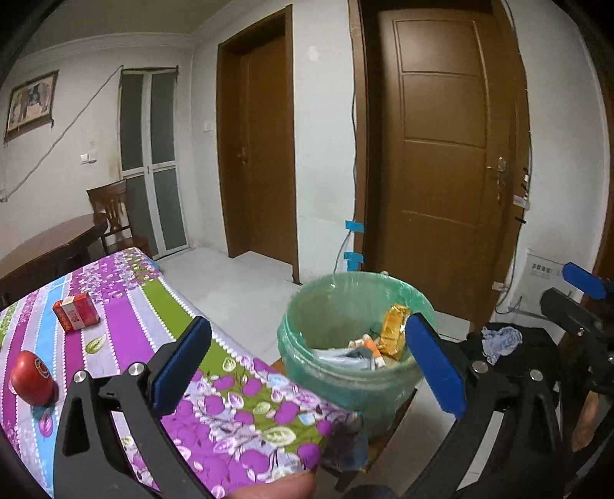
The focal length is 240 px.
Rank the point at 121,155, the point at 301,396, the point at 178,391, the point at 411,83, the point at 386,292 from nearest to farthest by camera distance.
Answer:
the point at 178,391
the point at 301,396
the point at 386,292
the point at 411,83
the point at 121,155

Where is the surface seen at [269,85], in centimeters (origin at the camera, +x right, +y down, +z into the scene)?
(-33.6, -144.1, 160.7)

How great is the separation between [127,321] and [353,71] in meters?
1.475

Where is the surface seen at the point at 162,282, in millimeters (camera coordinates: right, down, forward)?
(-288, 52, 399)

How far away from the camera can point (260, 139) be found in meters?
1.870

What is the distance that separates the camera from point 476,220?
1114mm

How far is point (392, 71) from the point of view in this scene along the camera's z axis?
42.61 inches

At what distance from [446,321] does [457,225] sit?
2.091ft

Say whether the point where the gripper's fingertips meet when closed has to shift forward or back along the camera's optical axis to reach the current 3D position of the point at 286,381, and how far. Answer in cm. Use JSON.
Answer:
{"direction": "forward", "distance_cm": 8.1}

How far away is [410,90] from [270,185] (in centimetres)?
137.8

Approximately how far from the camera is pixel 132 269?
45.7 centimetres

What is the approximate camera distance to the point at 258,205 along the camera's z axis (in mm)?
2168

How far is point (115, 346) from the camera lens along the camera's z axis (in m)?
0.228

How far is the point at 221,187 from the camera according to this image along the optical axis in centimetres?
204.8

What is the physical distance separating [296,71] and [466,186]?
129.3 centimetres

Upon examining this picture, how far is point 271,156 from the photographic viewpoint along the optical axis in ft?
6.153

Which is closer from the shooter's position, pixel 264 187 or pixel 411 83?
pixel 411 83

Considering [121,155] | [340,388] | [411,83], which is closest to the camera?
[340,388]

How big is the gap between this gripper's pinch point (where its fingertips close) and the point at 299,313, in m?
0.275

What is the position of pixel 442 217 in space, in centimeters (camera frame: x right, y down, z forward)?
(79.7, -23.2, 124.4)

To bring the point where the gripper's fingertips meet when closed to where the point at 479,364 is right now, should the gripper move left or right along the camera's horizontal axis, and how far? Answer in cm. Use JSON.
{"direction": "right", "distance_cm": 6.0}

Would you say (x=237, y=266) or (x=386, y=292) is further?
(x=237, y=266)

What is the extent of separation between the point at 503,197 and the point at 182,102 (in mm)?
3012

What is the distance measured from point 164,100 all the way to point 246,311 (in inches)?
93.25

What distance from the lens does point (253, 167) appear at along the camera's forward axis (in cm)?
204.2

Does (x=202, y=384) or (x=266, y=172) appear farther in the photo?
(x=266, y=172)

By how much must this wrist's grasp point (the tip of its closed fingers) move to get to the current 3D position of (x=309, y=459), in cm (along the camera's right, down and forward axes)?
(0.0, 12.8, 0.6)
